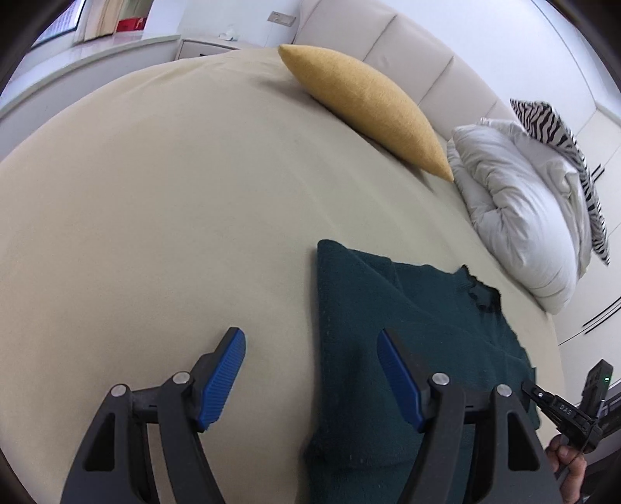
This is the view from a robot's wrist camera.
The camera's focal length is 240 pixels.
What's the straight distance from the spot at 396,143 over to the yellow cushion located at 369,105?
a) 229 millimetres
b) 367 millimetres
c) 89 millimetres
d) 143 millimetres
c) 89 millimetres
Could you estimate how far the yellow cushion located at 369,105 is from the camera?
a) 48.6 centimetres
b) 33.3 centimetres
b) 33.3 centimetres
